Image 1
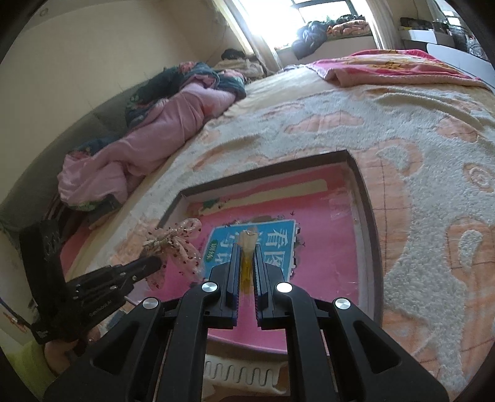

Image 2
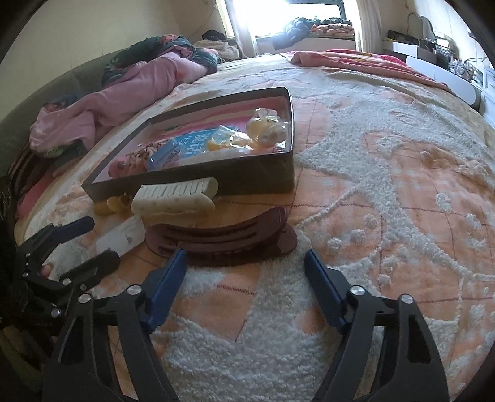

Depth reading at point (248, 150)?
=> 18.4 cm
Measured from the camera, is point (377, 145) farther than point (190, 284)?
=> yes
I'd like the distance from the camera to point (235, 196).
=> 17.0 cm
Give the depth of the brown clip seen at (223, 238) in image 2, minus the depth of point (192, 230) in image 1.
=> -9.3 cm
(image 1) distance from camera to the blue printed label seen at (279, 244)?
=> 20.4 cm
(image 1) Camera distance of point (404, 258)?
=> 12.5 cm
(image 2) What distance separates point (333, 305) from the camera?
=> 6.9 cm
